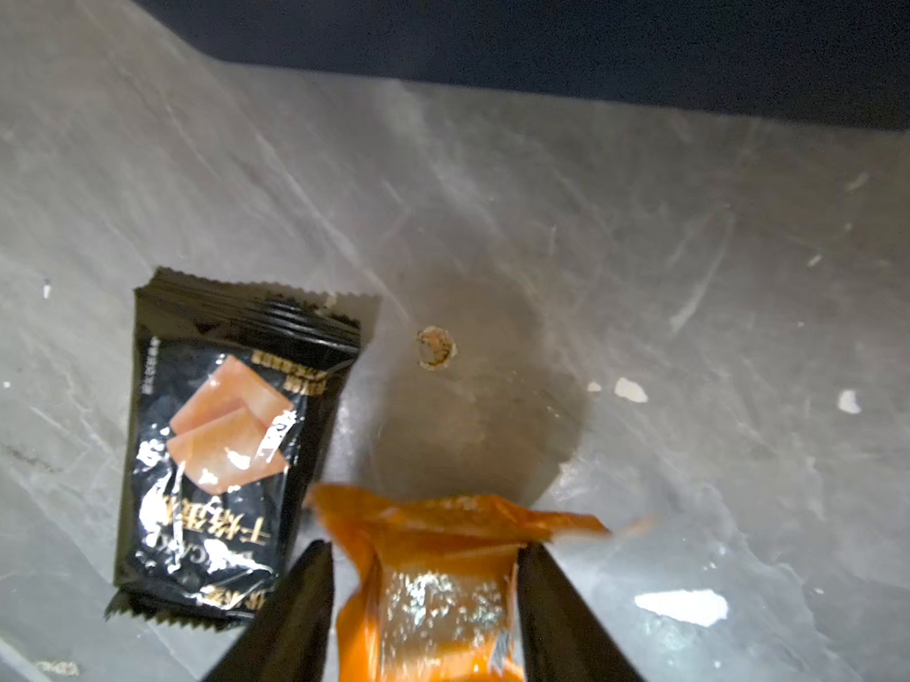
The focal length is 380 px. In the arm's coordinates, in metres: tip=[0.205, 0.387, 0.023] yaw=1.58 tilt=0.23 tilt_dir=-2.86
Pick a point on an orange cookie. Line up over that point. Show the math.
Orange cookie: pixel (428, 603)
Going straight down, the gripper lands at: (420, 562)
Offset right in the image ≈ 0.003 m
Offset up in the image ≈ 0.001 m
Image right, in the arm's axes = (cos(yaw), sin(yaw)) = (cos(1.58), sin(1.58)) = (-0.009, 1.000)
Image up, in the arm's axes = (-sin(yaw), cos(yaw)) = (-1.000, -0.009)
Move = offset right × image right + offset up × image up = 0.003 × (-0.009, 1.000) + 0.001 × (-1.000, -0.009) = (-0.001, 0.003) m
Goal = tip + move = (0.205, 0.387) + (-0.001, 0.003) = (0.204, 0.390) m
Length of the move = √((-0.001)² + 0.003²) = 0.003 m
Lined up to begin with (within 0.02 m)? 0.003 < 0.02, so yes
